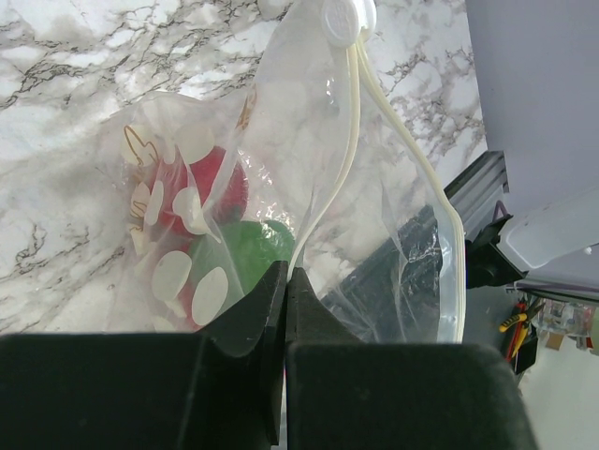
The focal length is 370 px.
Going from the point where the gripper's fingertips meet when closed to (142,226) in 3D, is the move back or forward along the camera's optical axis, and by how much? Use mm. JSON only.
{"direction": "forward", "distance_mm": 138}

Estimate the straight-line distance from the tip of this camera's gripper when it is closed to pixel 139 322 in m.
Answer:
0.21

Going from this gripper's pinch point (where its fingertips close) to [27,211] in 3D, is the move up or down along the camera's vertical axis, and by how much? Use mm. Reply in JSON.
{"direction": "up", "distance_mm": 31}

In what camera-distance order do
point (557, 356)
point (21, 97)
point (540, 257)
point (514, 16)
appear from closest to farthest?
point (21, 97)
point (540, 257)
point (514, 16)
point (557, 356)

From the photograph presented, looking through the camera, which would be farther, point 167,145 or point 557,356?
point 557,356

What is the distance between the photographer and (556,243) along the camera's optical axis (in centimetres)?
40.3

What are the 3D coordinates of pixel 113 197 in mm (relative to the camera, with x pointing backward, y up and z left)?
(-286, 25, 148)

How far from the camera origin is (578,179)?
65.4cm

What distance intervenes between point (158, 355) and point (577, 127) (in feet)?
2.54

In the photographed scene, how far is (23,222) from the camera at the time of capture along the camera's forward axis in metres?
0.25

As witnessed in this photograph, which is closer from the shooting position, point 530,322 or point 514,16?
point 514,16

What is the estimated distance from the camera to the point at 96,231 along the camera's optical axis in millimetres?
280

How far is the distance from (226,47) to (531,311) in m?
0.86

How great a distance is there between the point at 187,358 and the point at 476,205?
29.14 inches

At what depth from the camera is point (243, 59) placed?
13.73 inches

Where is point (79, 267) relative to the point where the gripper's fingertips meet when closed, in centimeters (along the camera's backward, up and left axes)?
(-12.5, -1.0, 16.2)

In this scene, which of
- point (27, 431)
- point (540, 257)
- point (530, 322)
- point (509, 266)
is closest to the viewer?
point (27, 431)

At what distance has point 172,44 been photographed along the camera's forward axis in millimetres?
305

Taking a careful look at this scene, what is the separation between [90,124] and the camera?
0.27 m

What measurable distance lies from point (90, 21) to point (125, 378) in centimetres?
31.9

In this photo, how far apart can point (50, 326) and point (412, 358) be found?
31.0 centimetres

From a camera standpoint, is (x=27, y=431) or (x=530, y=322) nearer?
(x=27, y=431)

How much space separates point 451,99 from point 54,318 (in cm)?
61.0

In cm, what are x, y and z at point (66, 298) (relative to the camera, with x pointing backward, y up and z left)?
(-27.1, -5.1, 17.6)

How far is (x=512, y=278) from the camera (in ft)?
1.52

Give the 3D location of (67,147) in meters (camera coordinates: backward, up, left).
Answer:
(-0.263, 0.059, 0.170)

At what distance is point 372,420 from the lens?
2.8 centimetres
